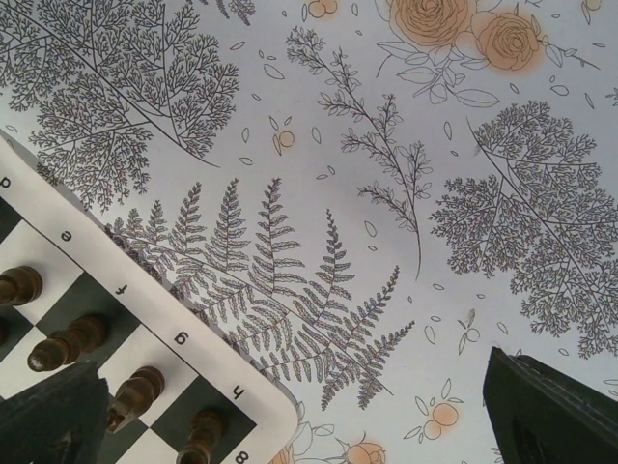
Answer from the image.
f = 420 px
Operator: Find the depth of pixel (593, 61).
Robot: About 20 cm.
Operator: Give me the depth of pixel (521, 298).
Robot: Estimated at 20 cm.
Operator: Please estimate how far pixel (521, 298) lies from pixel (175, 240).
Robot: 17 cm
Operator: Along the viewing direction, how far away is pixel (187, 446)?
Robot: It's roughly 18 cm from the lens.
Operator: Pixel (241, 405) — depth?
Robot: Roughly 20 cm from the viewpoint.
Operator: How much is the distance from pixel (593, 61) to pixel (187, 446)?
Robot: My estimate is 26 cm.
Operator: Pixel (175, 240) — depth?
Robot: It's 20 cm away.
